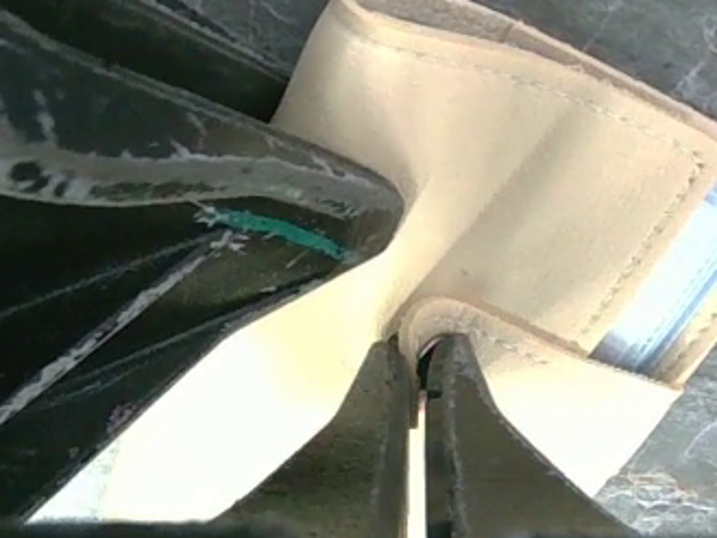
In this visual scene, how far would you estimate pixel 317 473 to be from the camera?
9.2cm

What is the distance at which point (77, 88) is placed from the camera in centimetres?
7.4

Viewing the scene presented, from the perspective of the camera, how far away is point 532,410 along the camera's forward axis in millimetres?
152

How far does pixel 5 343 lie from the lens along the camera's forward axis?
0.094 metres

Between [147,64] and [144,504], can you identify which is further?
[144,504]

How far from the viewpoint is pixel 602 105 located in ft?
0.413

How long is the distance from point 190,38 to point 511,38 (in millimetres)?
50

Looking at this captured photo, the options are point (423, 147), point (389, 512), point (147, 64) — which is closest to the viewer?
point (389, 512)

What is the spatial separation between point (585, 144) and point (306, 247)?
42 mm

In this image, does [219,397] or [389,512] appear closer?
[389,512]

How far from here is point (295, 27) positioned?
13.7cm

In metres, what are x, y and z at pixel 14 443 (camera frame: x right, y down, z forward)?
(-0.036, 0.018, 0.102)

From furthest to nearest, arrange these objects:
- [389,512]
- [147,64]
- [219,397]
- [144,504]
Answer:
[144,504]
[219,397]
[147,64]
[389,512]

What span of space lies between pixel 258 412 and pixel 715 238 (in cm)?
8.0

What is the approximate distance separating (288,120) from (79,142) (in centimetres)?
5.8

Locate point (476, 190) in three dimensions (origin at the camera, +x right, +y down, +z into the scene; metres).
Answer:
(0.017, -0.011, 0.132)

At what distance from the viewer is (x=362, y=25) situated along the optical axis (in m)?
0.119

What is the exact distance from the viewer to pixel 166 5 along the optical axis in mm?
108

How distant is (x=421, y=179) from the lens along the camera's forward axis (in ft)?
0.428

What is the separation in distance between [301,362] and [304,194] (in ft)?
0.165

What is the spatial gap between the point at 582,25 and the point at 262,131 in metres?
0.061

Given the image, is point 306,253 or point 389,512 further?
point 306,253

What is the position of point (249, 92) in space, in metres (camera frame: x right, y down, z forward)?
(-0.013, -0.022, 0.120)
